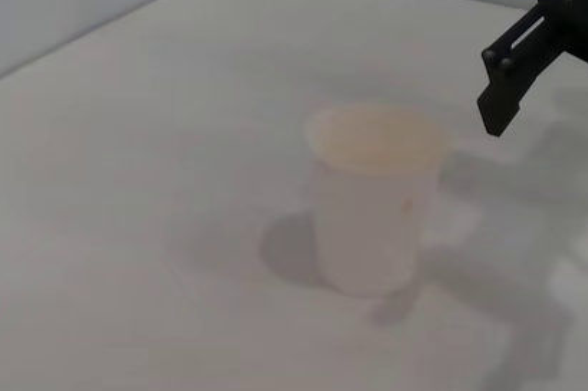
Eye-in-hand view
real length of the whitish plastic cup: 10 centimeters.
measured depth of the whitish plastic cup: 45 centimeters.
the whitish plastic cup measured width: 6 centimeters.
